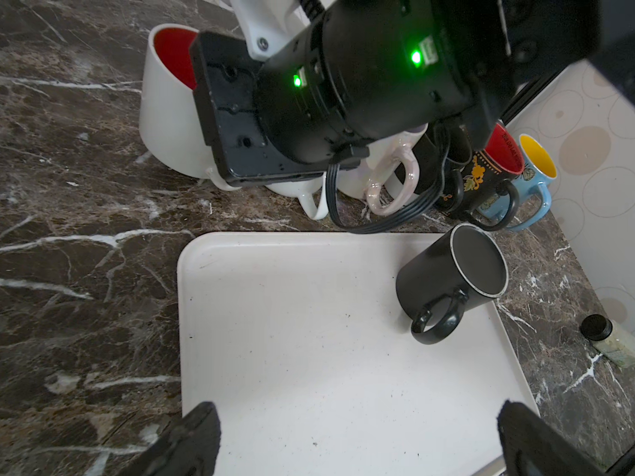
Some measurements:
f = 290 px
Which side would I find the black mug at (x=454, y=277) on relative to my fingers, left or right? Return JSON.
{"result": "right"}
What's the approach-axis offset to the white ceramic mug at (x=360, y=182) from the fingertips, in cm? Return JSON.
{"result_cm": 29.7}
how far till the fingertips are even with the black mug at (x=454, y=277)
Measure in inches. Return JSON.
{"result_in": 7.0}
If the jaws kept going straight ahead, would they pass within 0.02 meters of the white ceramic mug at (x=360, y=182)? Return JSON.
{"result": true}
